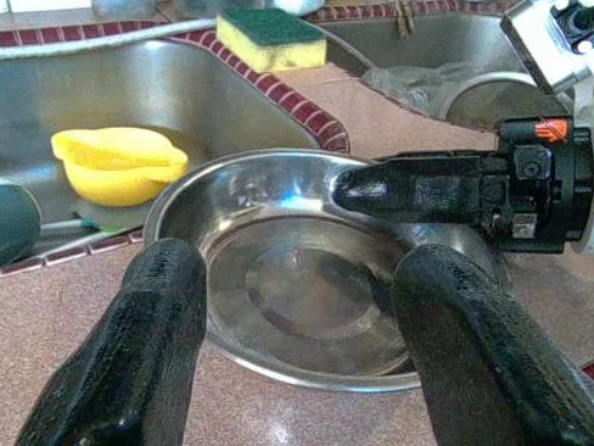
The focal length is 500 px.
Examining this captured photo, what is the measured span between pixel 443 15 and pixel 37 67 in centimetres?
55.3

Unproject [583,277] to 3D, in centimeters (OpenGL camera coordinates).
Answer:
(14.5, -2.8, -25.6)

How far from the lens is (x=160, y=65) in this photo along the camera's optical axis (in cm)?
51.6

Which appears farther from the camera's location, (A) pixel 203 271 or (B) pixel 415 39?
(B) pixel 415 39

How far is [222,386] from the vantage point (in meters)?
0.18

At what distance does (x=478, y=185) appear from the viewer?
0.22 m

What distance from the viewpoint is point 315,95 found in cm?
40.7

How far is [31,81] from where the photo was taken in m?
0.47

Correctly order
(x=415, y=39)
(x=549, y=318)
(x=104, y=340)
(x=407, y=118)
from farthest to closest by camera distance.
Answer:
(x=415, y=39)
(x=407, y=118)
(x=549, y=318)
(x=104, y=340)

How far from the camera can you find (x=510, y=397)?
64 mm

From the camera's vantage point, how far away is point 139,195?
1.551 feet

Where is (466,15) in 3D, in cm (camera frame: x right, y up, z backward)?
(25.1, 30.7, -74.4)

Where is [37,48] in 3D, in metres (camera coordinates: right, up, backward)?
(-0.245, 0.165, -0.447)

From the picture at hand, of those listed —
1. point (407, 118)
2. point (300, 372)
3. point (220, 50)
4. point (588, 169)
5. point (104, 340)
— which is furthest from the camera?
point (220, 50)

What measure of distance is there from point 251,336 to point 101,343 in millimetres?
139

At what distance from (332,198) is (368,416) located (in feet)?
0.41

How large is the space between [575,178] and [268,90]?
0.887 feet

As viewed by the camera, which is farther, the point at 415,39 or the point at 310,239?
the point at 415,39

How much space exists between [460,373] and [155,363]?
4.6 cm

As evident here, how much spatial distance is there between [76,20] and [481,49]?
0.58 meters

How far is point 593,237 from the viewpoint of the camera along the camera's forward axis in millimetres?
211

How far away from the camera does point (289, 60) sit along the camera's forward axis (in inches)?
17.30

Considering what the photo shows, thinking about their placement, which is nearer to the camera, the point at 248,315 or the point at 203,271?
the point at 203,271
